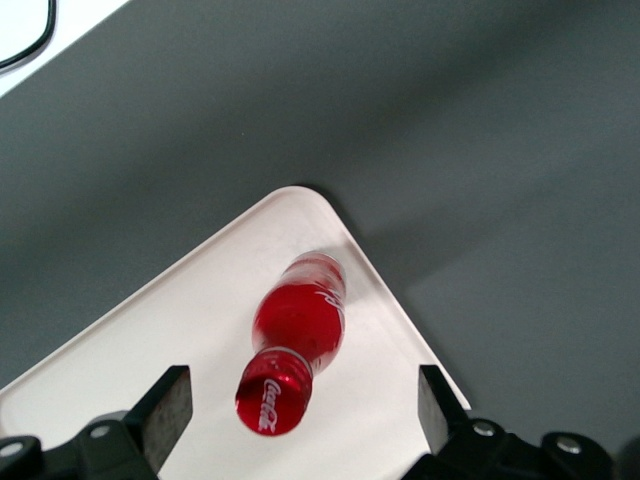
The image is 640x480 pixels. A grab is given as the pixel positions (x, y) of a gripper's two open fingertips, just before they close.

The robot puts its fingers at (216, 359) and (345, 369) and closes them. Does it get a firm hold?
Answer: Yes

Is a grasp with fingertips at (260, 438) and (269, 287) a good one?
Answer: Yes

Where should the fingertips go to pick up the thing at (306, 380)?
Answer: [[225, 350], [337, 382]]

